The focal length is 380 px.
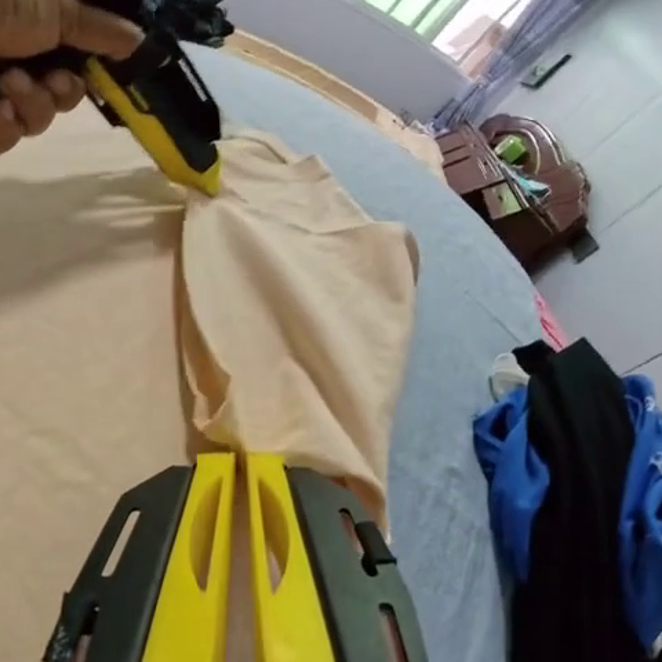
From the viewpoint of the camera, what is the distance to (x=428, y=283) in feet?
1.391

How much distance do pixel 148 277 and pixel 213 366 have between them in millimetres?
70

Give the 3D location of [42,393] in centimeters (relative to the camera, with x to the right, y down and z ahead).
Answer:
(-12.3, 1.8, 13.4)

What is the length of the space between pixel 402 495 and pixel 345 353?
0.093 m

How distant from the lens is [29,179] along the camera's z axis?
0.208m

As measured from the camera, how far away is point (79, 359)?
0.154m

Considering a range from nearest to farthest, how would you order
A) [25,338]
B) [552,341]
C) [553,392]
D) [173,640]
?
[173,640] → [25,338] → [553,392] → [552,341]

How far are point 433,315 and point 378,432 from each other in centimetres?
20.6

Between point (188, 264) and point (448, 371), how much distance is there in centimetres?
23.3

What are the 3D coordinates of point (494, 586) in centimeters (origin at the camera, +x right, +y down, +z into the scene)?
(13.0, 17.0, 22.7)

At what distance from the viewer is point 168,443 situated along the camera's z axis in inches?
6.04

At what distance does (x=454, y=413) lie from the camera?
31.0 centimetres

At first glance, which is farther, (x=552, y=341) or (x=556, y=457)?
(x=552, y=341)

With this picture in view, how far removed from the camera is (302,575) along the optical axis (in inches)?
2.65

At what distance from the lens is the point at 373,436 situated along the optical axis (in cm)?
20.5

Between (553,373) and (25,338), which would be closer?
(25,338)

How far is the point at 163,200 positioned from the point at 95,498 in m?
0.211

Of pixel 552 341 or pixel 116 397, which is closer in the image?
pixel 116 397

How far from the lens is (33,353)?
0.142 m

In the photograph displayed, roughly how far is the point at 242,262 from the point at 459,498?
22.0 cm

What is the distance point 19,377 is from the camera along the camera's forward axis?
0.132 meters

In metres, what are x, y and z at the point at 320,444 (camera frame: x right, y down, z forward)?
(-0.004, 0.055, 0.186)

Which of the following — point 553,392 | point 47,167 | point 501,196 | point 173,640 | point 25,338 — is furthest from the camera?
point 501,196
